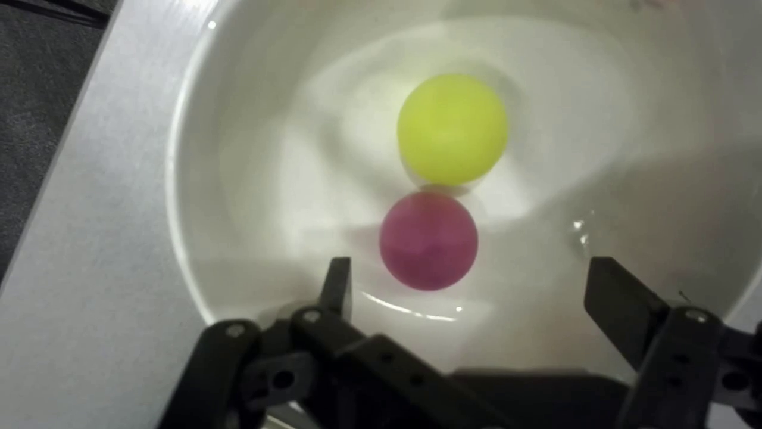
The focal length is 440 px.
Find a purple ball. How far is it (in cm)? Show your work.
Pixel: (428, 241)
Endpoints: (378, 241), (478, 241)
Apparent size = 478 - 378 = 100 px
True size ≈ 4.0 cm
Depth = focal length × true size / apparent size = 440 × 4.0 / 100 = 17.6 cm
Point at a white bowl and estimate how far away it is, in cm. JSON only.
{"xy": [250, 149], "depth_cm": 14.8}
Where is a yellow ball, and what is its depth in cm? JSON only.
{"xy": [453, 130], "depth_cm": 14.3}
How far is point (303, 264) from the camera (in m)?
0.178
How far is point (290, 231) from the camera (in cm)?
17.5
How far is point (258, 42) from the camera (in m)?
0.121
